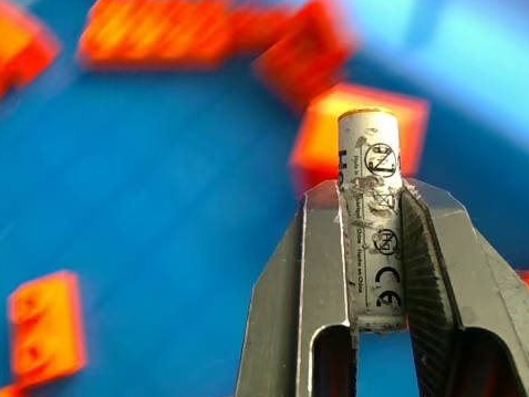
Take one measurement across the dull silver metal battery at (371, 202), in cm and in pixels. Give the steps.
Actual span ≈ 4.9 cm
Opposite edges: (369, 109), (374, 329)
Span in pixels = √((374 − 369)² + (329 − 109)²) = 220 px
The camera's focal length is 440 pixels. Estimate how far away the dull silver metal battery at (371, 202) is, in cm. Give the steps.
Depth = focal length × actual span ÷ span in pixels = 440 × 4.9 ÷ 220 = 9.8 cm
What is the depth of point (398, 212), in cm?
9.2
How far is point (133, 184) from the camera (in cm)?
16.2
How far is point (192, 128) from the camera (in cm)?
17.0
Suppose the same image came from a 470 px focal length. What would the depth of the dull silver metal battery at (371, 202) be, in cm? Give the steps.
Depth = focal length × actual span ÷ span in pixels = 470 × 4.9 ÷ 220 = 10.5 cm
